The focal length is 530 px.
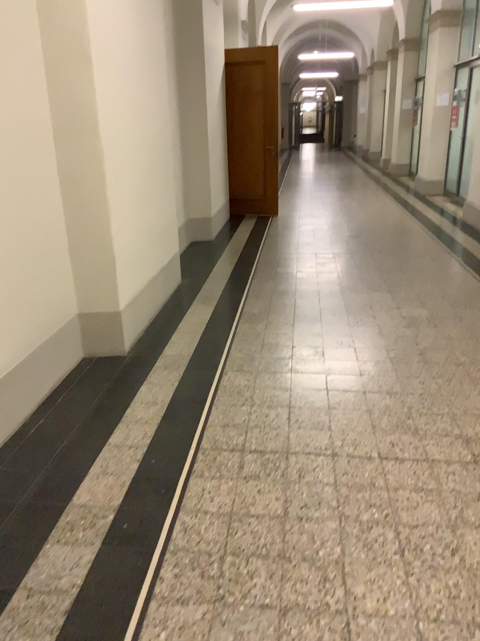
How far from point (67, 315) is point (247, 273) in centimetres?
208

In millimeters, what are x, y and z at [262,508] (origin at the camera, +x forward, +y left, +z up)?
(2035, -90, -745)

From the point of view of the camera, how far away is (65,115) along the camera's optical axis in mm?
2914

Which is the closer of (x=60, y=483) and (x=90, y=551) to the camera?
(x=90, y=551)

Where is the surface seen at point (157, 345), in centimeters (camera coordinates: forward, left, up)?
(356, 55, -21)

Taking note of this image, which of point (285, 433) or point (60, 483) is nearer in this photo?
point (60, 483)

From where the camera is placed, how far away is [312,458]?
7.67 feet

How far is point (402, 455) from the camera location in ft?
7.69

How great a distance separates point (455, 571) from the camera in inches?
68.5

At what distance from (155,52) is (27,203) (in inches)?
79.8

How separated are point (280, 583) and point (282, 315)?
7.94ft

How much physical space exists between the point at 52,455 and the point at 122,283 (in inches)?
54.3

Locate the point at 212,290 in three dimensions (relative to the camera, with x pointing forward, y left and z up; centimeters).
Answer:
(451, 22, 20)

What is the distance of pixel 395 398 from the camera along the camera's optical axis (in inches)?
112

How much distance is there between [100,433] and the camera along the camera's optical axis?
2564mm

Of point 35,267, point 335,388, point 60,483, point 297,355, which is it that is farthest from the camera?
point 297,355

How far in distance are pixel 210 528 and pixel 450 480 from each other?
100 centimetres

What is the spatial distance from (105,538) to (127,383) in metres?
1.24

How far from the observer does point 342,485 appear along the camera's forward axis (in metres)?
2.16

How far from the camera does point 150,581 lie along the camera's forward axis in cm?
172

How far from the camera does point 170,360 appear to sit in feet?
10.9

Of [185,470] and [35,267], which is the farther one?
[35,267]

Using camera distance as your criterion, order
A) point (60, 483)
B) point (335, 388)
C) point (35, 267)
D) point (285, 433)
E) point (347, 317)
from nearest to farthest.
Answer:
point (60, 483), point (285, 433), point (35, 267), point (335, 388), point (347, 317)
